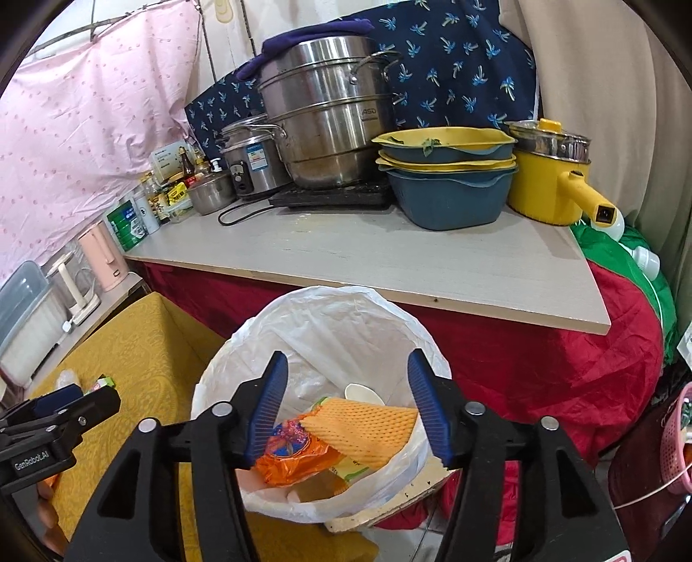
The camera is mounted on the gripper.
### What's the as-the-crow-flies distance from the white cup at (363, 394) to the point at (373, 390) in centimetres?
1.5cm

### Give me the depth of the white cup at (363, 394). Use centimetres.
38.6cm

### Hey, which is nearer the camera, the white bag at (277, 342) or the orange wrapper at (299, 454)?
the orange wrapper

### I'm wondering how far the orange wrapper at (299, 454) is from the white bag at (277, 342). Use centimetres.
14.4cm

